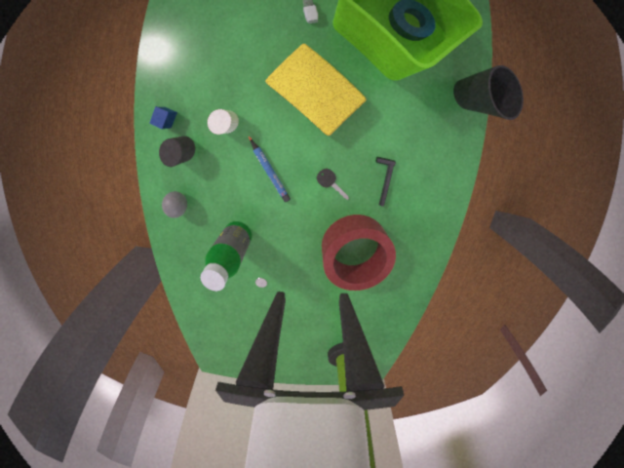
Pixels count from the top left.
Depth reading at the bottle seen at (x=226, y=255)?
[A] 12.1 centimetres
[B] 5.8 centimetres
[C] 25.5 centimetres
[C] 25.5 centimetres
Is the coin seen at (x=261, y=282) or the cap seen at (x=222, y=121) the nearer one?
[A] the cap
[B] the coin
[A] the cap
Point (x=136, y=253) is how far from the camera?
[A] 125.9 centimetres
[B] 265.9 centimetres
[A] 125.9 centimetres
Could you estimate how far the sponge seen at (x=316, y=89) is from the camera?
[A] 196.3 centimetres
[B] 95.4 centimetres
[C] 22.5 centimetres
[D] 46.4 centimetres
[C] 22.5 centimetres
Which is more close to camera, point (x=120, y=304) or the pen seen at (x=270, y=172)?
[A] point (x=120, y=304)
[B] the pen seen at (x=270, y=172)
[B] the pen seen at (x=270, y=172)
